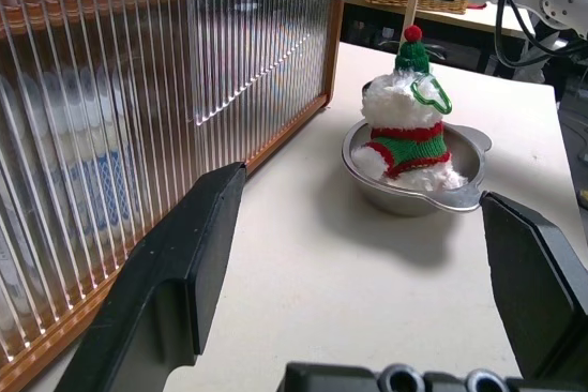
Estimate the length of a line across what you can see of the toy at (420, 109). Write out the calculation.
Physical span ≈ 6.6 cm
Edges: (367, 120), (450, 104)
Span in the image = √((450 - 367)² + (120 - 104)²) = 85 px
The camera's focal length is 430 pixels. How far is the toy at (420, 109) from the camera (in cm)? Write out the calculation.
Distance from the camera = focal length × physical span / span in the image = 430 × 6.6 / 85 = 33.4 cm
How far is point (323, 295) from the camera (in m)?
0.258
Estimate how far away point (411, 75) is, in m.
0.321
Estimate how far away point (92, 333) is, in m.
0.061
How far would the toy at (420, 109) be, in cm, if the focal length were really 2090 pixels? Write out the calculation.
Distance from the camera = focal length × physical span / span in the image = 2090 × 6.6 / 85 = 162.3 cm
